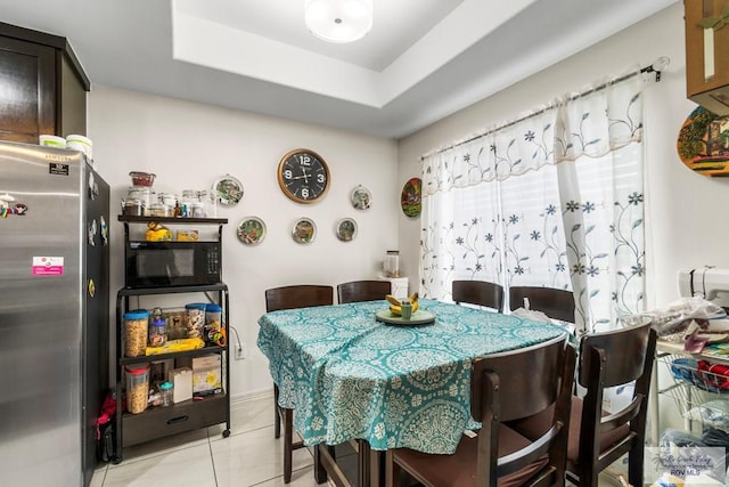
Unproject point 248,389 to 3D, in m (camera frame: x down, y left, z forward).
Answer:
(1.24, 0.98, 2.79)

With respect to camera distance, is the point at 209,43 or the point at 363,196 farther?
the point at 363,196

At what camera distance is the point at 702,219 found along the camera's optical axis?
1.56m

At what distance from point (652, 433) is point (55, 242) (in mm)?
2992

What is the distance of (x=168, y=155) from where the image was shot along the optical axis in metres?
2.53

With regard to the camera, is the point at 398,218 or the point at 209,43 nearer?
the point at 209,43

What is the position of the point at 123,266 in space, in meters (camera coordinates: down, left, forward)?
(0.16, 1.73, 2.35)

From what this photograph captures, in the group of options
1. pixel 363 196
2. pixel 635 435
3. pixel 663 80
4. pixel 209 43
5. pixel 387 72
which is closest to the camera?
pixel 635 435

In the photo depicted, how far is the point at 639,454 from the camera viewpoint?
1246 mm

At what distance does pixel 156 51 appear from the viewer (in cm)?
196

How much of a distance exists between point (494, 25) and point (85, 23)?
215 cm

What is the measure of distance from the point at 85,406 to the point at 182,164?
5.63 ft

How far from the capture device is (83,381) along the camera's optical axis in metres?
1.56

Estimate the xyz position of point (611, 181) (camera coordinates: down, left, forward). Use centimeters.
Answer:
(-34, -138, 184)

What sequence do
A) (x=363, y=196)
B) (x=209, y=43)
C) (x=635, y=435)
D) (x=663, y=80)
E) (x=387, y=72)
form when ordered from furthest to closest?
1. (x=363, y=196)
2. (x=387, y=72)
3. (x=209, y=43)
4. (x=663, y=80)
5. (x=635, y=435)

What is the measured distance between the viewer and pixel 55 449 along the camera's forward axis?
148cm

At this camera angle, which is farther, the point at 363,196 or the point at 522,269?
the point at 363,196

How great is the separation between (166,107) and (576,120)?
9.45ft

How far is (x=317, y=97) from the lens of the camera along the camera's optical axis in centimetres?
257

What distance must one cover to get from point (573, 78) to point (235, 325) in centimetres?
304

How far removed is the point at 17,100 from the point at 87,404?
1.60 meters

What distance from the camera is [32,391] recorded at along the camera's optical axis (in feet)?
4.72

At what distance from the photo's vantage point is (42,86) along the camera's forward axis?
174cm
